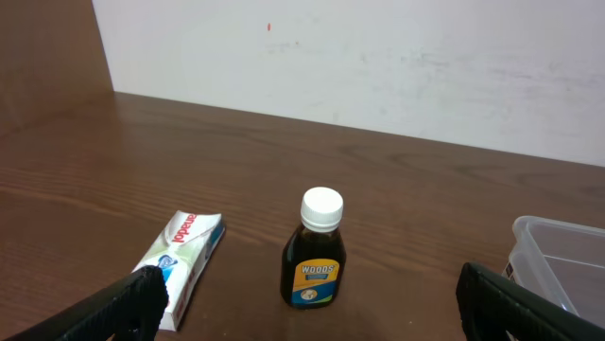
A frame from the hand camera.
**Where would you grab the container near (570, 278), its right or left side, to pull it out toward the nearest side edge of the image?**
right

**For someone facing the lens head-on, which arm, left or right, would have to reach across their body to touch the container near (570, 278)?**
right

